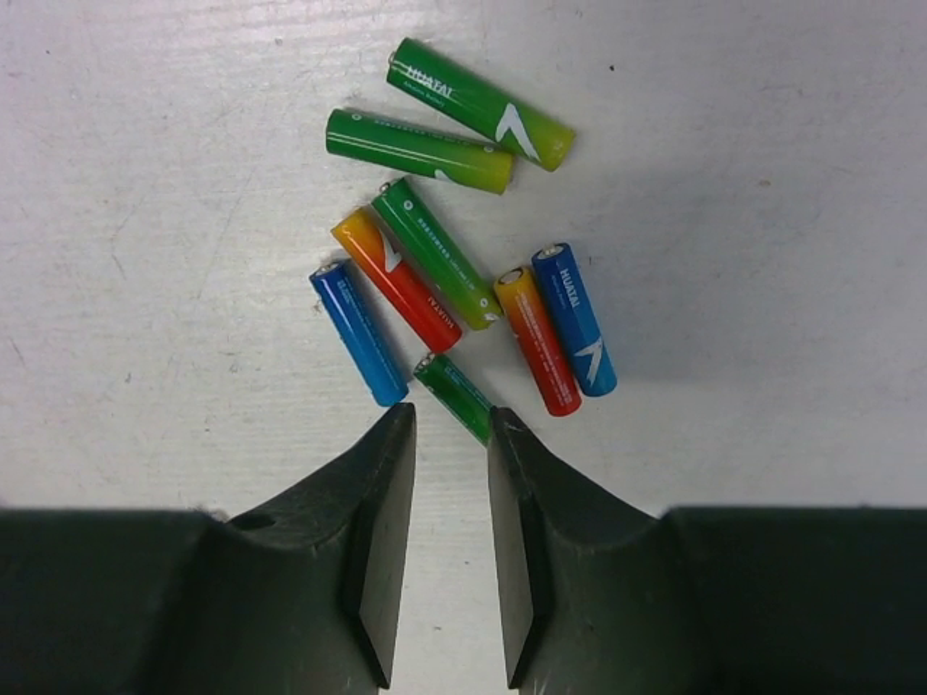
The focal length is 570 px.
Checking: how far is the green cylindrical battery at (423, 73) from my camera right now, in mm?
123 mm
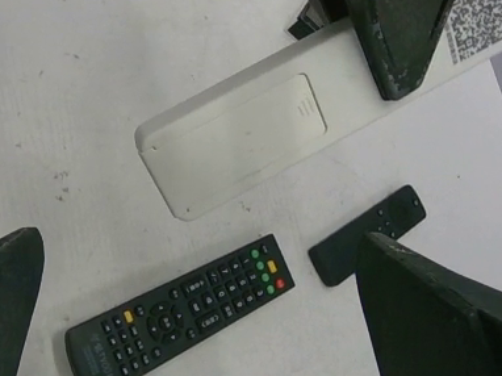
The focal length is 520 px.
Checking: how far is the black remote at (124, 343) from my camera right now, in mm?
327 mm
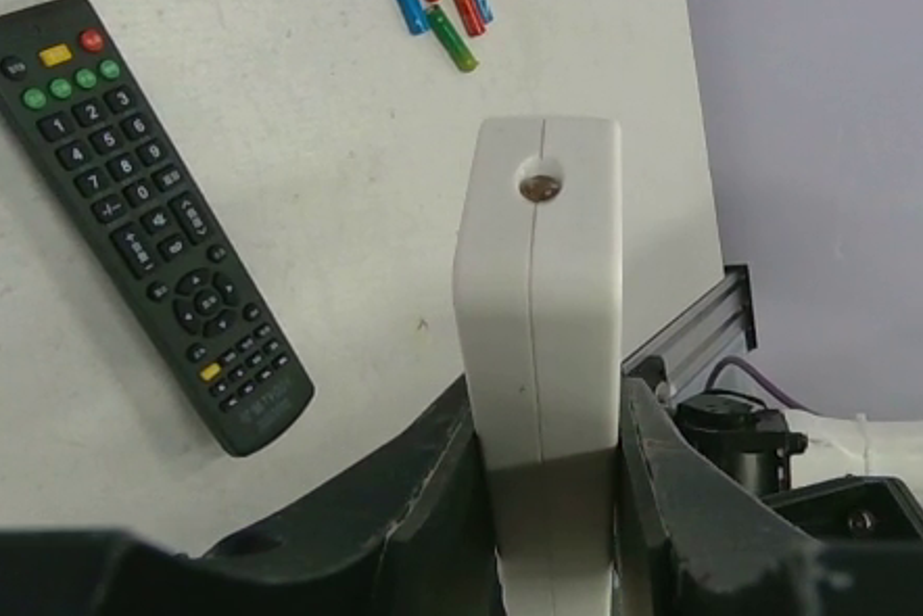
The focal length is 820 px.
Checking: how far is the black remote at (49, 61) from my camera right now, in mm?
281 mm
